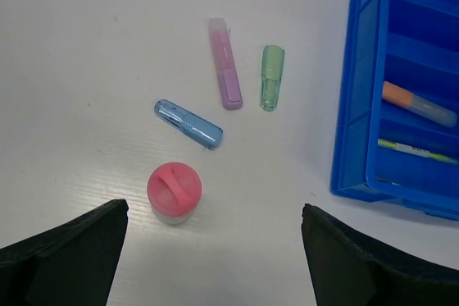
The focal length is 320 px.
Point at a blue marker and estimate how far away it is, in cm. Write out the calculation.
Position in the image: (188, 124)
Edges: (155, 105), (220, 142)
Span in the image = √((220 - 155)² + (142 - 105)²) = 75 px
Actual span ≈ 8.5 cm
Distance from the camera = focal length × actual span / span in the image = 320 × 8.5 / 75 = 36.3 cm
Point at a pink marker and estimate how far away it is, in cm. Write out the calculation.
Position in the image: (225, 64)
Edges: (214, 66), (234, 62)
Span in the image = √((234 - 214)² + (66 - 62)²) = 20 px
Actual span ≈ 2.4 cm
Distance from the camera = focal length × actual span / span in the image = 320 × 2.4 / 20 = 38.4 cm
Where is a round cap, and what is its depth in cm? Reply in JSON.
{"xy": [174, 190], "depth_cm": 23.5}
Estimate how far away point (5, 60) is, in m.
0.359
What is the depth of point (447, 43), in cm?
45.2
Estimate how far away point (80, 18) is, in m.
0.383
